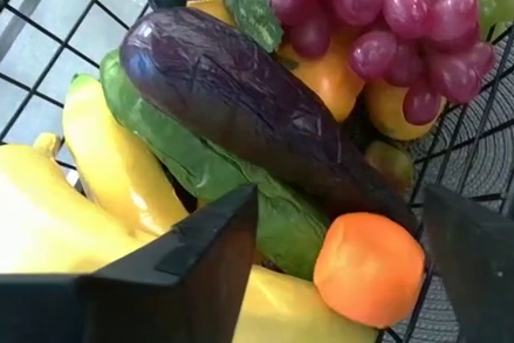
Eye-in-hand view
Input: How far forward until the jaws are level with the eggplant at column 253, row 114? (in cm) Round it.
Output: 3cm
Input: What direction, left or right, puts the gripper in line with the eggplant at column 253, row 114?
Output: left
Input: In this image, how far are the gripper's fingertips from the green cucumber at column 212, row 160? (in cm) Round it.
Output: 7cm
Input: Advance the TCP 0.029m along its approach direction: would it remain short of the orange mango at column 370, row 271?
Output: no
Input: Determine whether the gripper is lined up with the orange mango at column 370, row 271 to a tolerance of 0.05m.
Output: yes
